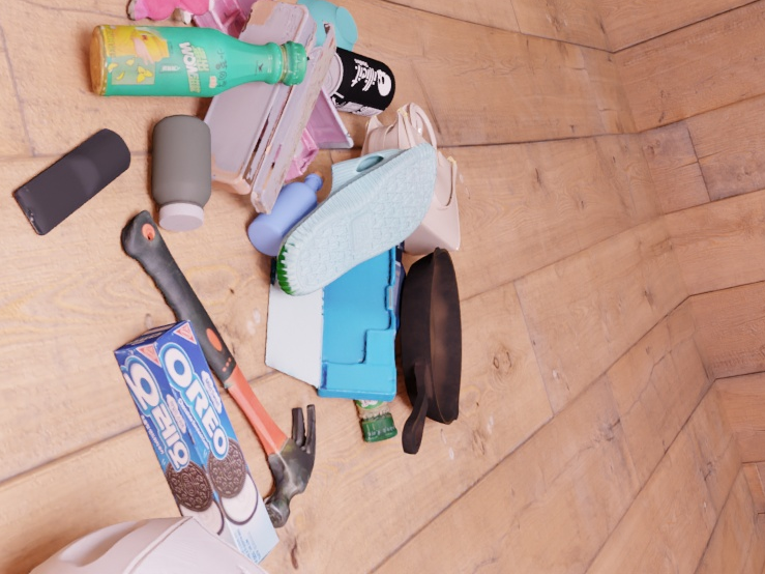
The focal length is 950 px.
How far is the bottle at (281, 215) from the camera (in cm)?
108.9
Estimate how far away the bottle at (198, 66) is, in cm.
92.9
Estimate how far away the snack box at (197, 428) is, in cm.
85.7
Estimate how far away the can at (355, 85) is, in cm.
127.3
